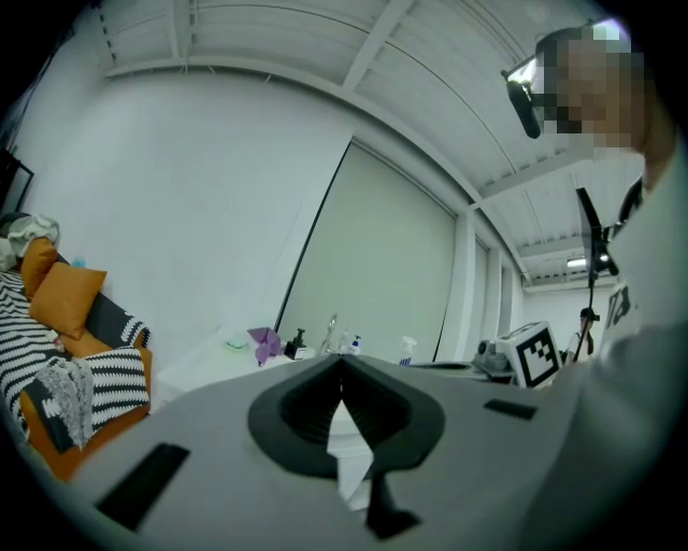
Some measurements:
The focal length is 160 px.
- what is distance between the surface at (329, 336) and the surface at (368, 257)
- about 656 millimetres
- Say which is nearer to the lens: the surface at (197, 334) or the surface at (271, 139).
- the surface at (197, 334)
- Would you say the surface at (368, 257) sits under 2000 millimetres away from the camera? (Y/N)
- Y
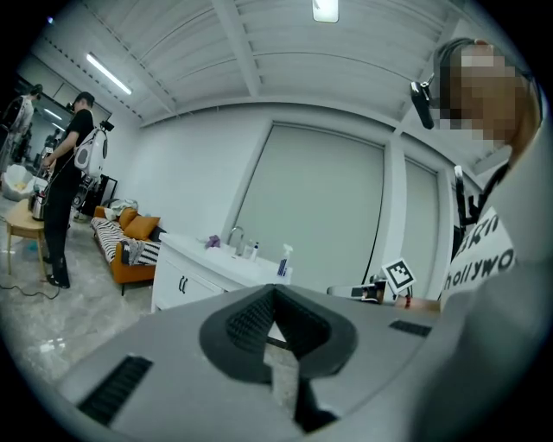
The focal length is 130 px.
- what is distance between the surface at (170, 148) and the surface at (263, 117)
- about 1696 millimetres
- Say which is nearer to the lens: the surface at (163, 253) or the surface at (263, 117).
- the surface at (163, 253)
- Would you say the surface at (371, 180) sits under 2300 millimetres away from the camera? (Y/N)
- Y
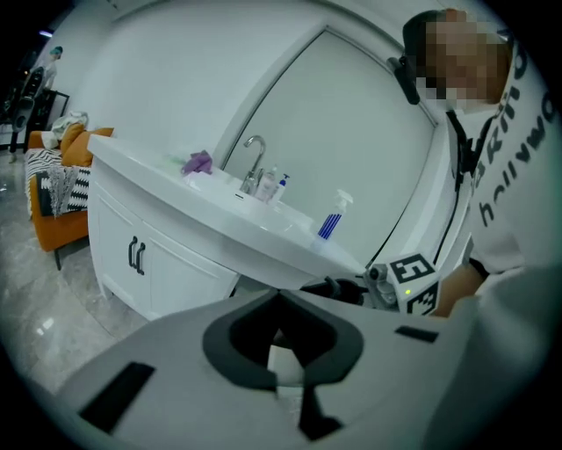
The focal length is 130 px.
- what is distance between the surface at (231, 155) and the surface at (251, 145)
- about 148 millimetres
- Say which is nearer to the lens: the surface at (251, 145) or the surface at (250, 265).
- the surface at (250, 265)
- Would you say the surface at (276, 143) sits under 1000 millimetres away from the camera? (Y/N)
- Y
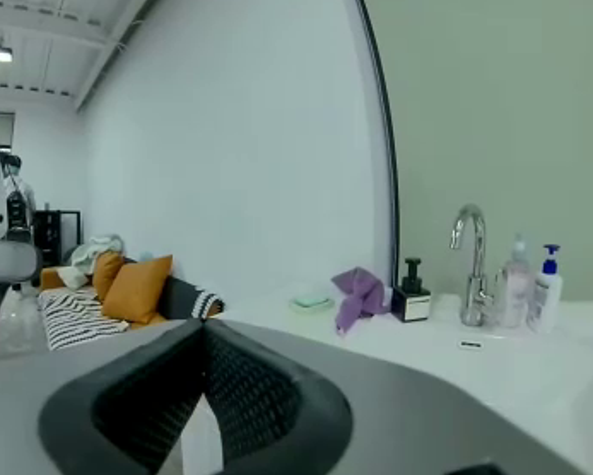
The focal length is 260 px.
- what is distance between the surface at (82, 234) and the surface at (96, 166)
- about 1232 millimetres
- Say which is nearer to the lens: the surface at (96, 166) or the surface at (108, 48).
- the surface at (108, 48)
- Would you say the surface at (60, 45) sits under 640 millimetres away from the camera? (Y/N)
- N
